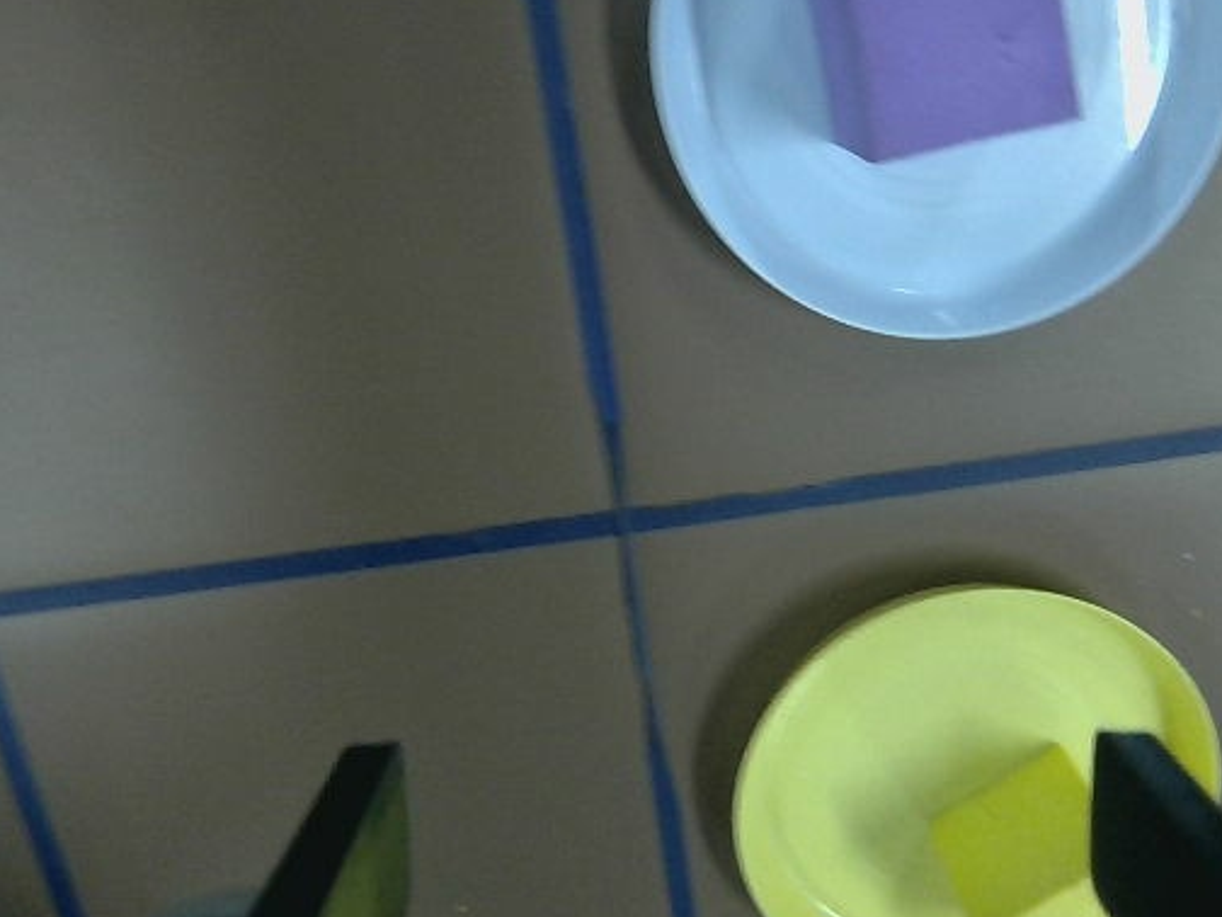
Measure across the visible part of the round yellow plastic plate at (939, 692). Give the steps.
Physical span ≈ 17.8 cm
Opposite edges: (745, 873), (1154, 640)
Apparent span = √((1154 − 745)² + (873 − 640)²) = 471 px
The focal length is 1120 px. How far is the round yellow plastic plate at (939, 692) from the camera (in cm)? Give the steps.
Depth = focal length × physical span / apparent span = 1120 × 17.8 / 471 = 42.3 cm
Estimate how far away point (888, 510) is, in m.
0.408
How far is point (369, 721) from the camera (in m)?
0.421
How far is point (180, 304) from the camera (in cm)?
37.4
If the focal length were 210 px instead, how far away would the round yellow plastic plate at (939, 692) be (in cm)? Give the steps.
Depth = focal length × physical span / apparent span = 210 × 17.8 / 471 = 7.9 cm
